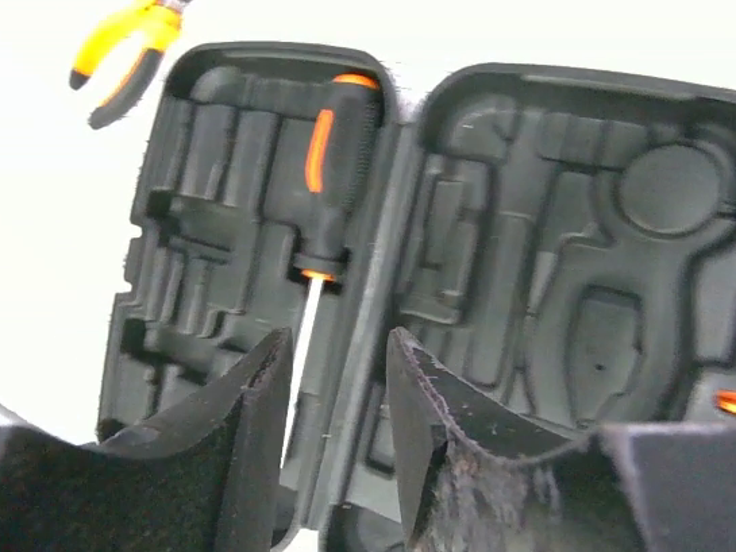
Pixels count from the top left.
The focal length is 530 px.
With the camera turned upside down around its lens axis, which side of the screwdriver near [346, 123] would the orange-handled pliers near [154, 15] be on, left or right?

Right

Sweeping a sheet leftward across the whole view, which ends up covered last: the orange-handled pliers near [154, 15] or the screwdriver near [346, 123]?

The orange-handled pliers

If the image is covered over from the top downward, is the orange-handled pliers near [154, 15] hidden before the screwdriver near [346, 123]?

Yes

